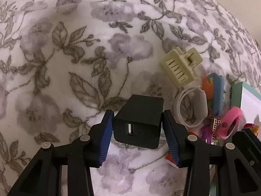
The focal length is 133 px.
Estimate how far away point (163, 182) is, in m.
0.144
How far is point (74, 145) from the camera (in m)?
0.069
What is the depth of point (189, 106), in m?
0.187
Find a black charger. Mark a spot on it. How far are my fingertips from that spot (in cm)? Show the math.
Where the fingertips would meet: at (136, 114), depth ≈ 13.1 cm
Black charger: at (139, 123), depth ≈ 10.2 cm
Ahead = object depth - fingertip depth = 10.2 - 13.1 = -2.9 cm
Right of the fingertips ≈ 0.2 cm
Down from the fingertips ≈ 0.0 cm
Straight-line distance = sqrt(ahead^2 + right^2 + down^2) = sqrt((-2.9)^2 + 0.2^2 + 0.0^2) = 2.9 cm
